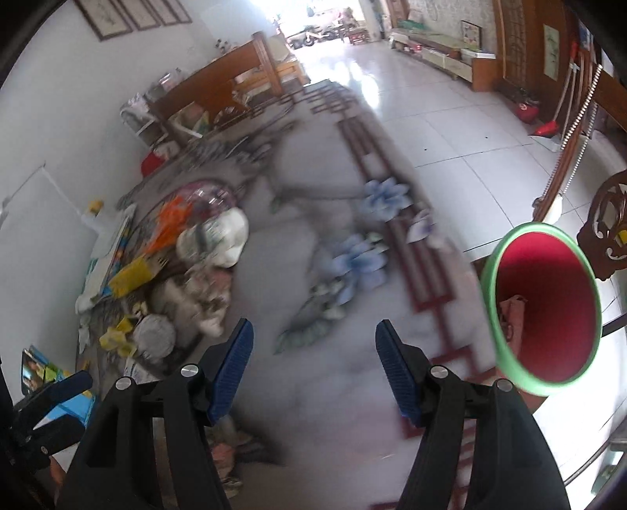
closest between the spot at pixel (276,425) and the spot at pixel (237,318) = the spot at pixel (276,425)
estimated 3D distance, the spot at pixel (276,425) to the spot at pixel (323,75) = 338.2 cm
closer to viewer the spot at pixel (486,242) vs the spot at pixel (368,386) = the spot at pixel (368,386)
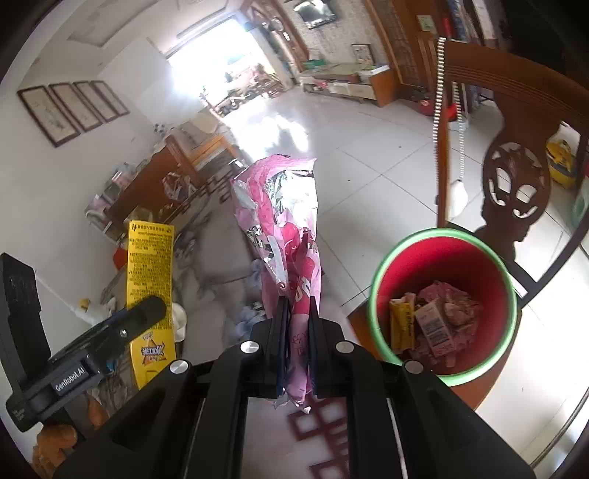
closest between the spot at pixel (317,287) and the spot at pixel (360,231) = the spot at pixel (317,287)
estimated 3D distance, the spot at pixel (317,287) to the spot at pixel (106,191) = 160.9 cm
closer to viewer the spot at pixel (323,102) vs the spot at pixel (260,308) = the spot at pixel (260,308)
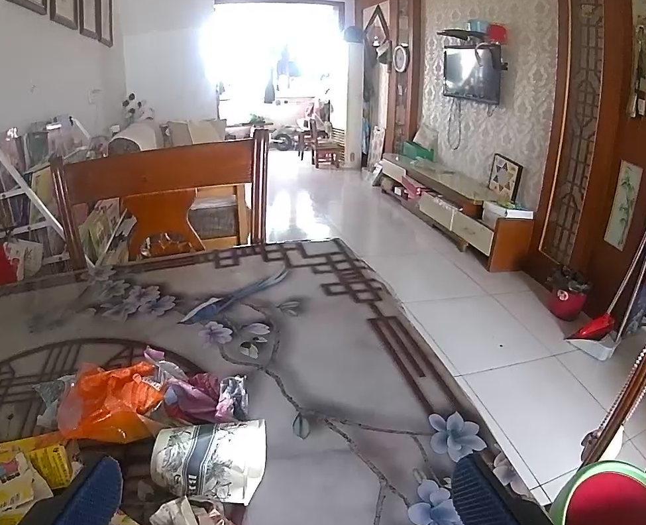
closest between the spot at pixel (64,370) and the spot at pixel (293,212) = the spot at pixel (64,370)
estimated 3D distance, the spot at pixel (395,67) to the spot at pixel (355,206) = 178.2 cm
closer to viewer the spot at pixel (148,42) vs the spot at pixel (375,51) = the spot at pixel (148,42)
